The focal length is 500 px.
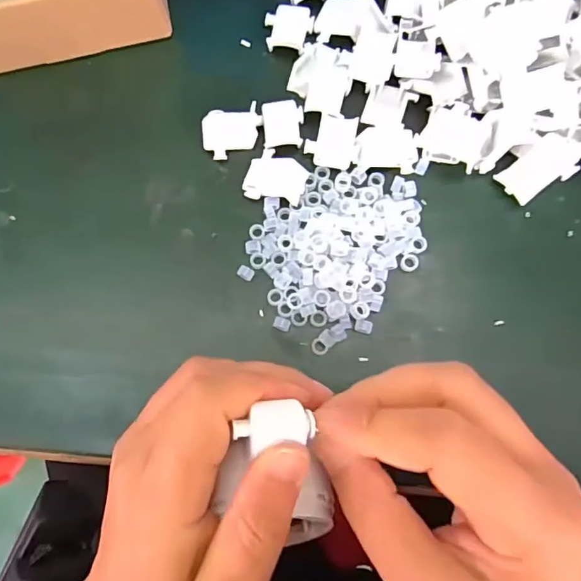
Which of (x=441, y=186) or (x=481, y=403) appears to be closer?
(x=481, y=403)

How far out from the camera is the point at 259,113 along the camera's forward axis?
0.280m

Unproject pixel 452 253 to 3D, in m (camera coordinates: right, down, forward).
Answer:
(0.086, -0.021, 0.277)

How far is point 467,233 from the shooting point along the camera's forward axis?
27.9 cm

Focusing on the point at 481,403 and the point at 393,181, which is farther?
the point at 393,181

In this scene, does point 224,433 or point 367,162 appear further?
point 367,162

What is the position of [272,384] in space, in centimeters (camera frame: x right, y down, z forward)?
(-0.8, 3.5, 18.8)

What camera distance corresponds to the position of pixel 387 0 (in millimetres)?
290

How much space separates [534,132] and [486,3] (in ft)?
0.240

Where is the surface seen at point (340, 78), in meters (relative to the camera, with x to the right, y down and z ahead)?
(0.028, -0.122, 0.283)

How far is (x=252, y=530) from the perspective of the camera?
6.55 inches

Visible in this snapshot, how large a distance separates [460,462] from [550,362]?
131 millimetres

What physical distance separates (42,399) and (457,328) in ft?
0.736

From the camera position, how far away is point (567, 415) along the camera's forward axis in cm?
26.1

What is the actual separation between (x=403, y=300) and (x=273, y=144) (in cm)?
11.3

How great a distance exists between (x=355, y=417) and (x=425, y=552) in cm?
4.8

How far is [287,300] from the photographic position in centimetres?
26.6

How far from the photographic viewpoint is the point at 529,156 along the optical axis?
0.876 ft

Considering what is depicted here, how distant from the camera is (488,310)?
10.68 inches

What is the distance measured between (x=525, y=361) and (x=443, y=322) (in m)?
0.042

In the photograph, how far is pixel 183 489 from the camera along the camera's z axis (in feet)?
0.552
